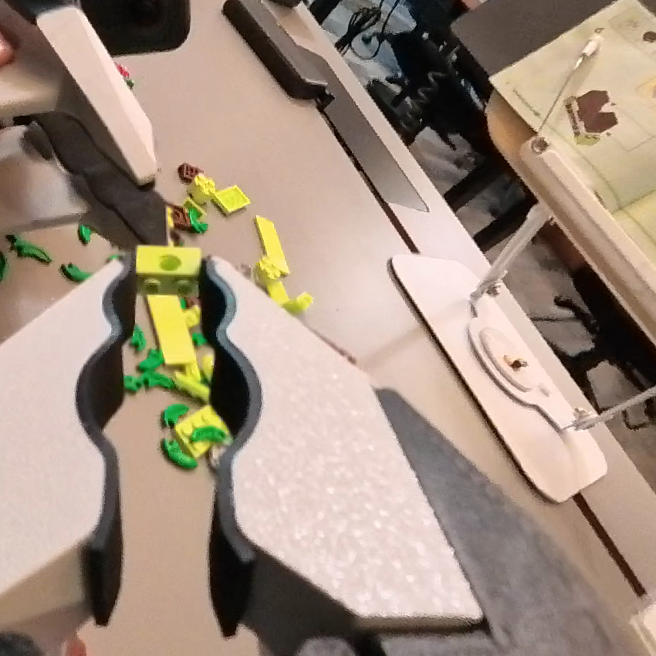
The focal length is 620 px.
Input: Let me know the depth of the point at x=393, y=382. Answer in millimetres.
Output: 442 mm
Input: Estimate how far the point at x=100, y=247 lies from the point at x=185, y=601 in the physical scene. Answer in millimetres.
Output: 172 mm
Input: Estimate depth: the point at x=185, y=601. Answer in millimetres.
Output: 226 mm
Input: What is the distance between the camera and the point at x=641, y=610? Answer in millimetres.
Output: 500 mm
Input: distance from camera to the point at x=497, y=379? Answer in millimetres.
Output: 549 mm
Input: What's the distance from my viewpoint to the point at x=100, y=247? Answer in millimetres.
Output: 298 mm
